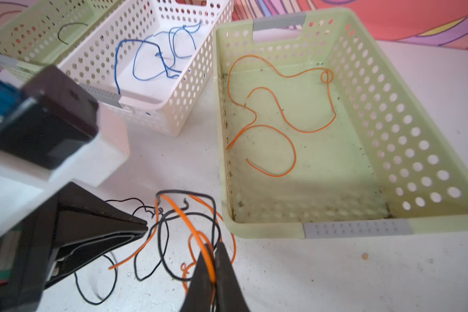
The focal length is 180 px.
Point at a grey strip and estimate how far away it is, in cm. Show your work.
Location: (396, 226)
Edges: (304, 231), (410, 226)
Apparent size = √((410 - 304)² + (231 - 226)²) = 106 px
Physical size ≈ 7.9 cm
Depth = focal length · physical size / apparent size = 180 · 7.9 / 106 = 13.4 cm
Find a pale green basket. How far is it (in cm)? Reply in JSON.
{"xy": [378, 178], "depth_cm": 23.1}
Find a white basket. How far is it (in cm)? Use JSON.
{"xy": [149, 9], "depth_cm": 41.6}
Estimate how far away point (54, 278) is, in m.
0.13
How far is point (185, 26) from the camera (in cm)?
42.8
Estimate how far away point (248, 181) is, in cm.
25.2
